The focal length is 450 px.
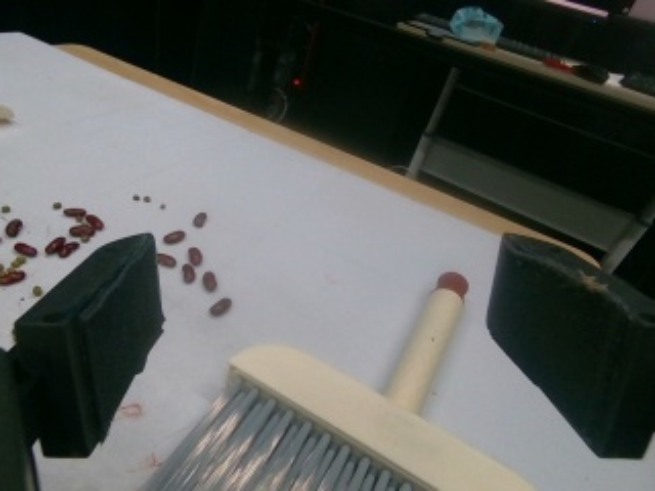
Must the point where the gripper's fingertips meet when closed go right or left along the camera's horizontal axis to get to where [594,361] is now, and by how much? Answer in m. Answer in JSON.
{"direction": "right", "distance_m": 0.043}

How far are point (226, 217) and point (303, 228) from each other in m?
0.064

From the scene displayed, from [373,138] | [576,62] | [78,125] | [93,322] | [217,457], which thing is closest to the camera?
[93,322]

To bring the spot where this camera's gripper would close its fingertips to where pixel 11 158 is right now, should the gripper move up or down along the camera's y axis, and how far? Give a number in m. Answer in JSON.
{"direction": "up", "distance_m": 0.077}

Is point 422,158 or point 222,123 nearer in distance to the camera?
point 222,123

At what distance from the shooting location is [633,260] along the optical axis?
157.5 cm

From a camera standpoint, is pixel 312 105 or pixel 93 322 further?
pixel 312 105

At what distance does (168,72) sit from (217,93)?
0.207 metres

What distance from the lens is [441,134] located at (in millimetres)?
1680

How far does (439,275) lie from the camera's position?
0.366 metres

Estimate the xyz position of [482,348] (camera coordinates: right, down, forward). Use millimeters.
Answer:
(103, 69, 308)

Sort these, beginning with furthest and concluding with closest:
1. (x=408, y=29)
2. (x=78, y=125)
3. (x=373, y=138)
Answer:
(x=373, y=138)
(x=408, y=29)
(x=78, y=125)

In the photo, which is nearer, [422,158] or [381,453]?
[381,453]

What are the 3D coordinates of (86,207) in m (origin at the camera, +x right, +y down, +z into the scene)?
(-0.177, -0.028, 0.313)

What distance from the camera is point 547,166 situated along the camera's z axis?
160.5cm

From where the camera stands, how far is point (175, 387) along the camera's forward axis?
215mm

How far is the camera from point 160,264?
28.5 centimetres

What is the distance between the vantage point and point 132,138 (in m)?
0.419

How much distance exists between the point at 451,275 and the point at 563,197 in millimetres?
1499

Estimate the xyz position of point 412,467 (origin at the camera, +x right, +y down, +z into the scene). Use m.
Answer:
(0.036, 0.096, 0.194)

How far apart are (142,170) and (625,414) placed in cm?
37.9

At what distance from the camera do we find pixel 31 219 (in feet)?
0.934

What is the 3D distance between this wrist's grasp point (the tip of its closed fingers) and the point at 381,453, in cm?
12.1

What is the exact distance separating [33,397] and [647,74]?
1751mm

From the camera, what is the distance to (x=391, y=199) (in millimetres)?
459

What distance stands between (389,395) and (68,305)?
20.4 centimetres

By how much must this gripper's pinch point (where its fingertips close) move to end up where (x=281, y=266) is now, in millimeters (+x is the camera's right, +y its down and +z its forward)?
(-33, 9, 206)
